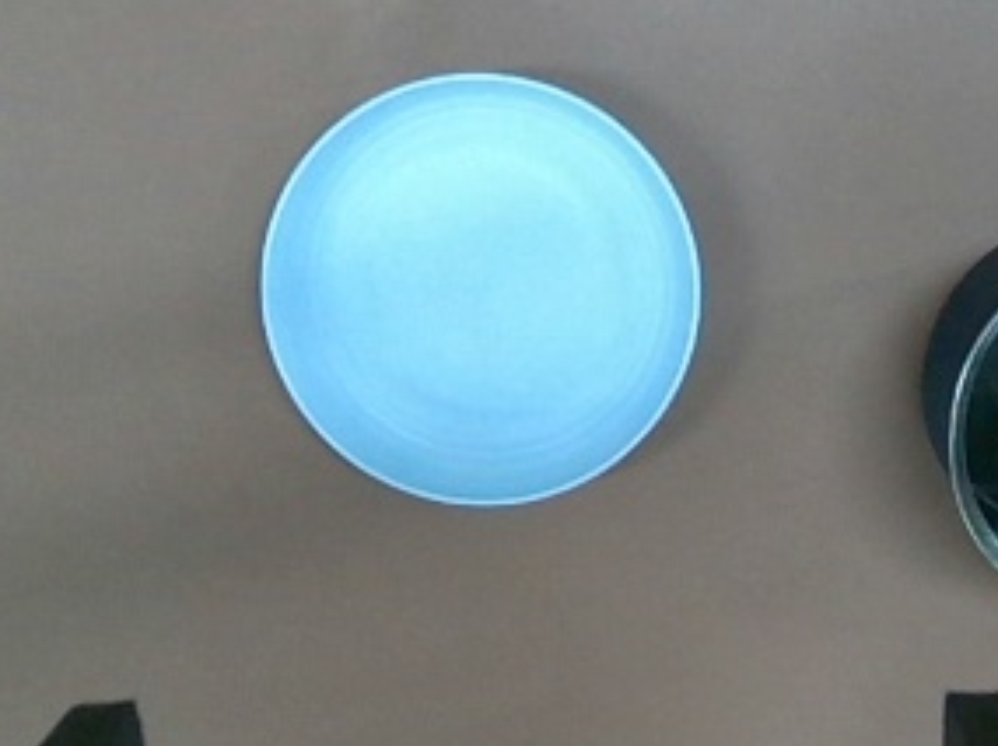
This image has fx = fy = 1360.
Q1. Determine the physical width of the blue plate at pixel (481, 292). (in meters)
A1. about 0.199 meters

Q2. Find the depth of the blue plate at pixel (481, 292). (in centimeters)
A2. about 64.0 centimeters

